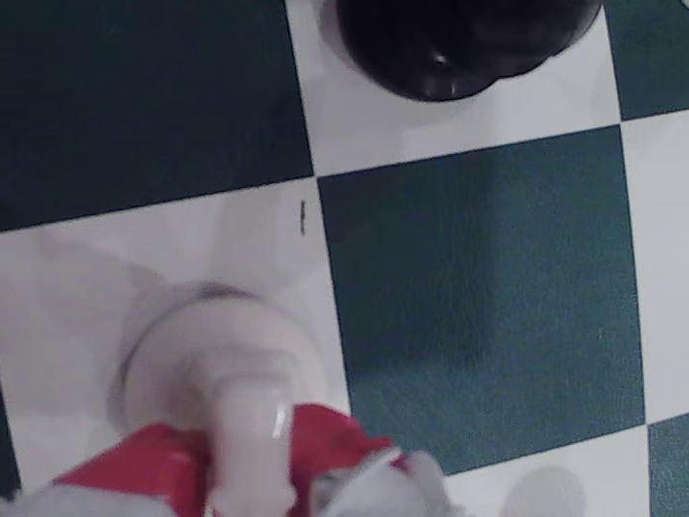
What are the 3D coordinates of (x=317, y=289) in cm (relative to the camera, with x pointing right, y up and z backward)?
(-0.3, -0.3, -13.1)

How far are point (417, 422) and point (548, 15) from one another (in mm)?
57

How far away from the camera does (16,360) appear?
0.125 metres

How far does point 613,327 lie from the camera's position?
13.9 centimetres

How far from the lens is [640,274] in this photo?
0.139m

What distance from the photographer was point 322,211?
130 millimetres

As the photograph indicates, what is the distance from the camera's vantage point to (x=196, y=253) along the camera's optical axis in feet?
0.418

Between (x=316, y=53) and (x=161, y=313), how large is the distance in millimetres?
32

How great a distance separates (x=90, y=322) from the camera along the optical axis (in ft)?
0.413

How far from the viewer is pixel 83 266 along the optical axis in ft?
0.410

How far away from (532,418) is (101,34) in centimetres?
6.6

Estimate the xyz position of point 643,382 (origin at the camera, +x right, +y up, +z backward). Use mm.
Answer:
(37, -15, -141)

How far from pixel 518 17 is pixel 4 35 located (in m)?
0.056

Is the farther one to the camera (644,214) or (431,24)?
(644,214)

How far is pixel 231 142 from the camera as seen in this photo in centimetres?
12.7

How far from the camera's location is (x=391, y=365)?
5.26 inches

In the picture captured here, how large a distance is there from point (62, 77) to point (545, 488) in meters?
0.073

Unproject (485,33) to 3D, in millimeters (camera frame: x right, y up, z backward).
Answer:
(12, 19, -101)

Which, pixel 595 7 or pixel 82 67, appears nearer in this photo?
pixel 595 7

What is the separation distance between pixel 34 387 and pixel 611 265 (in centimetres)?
6.7

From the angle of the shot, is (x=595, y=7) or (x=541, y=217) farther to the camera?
(x=541, y=217)
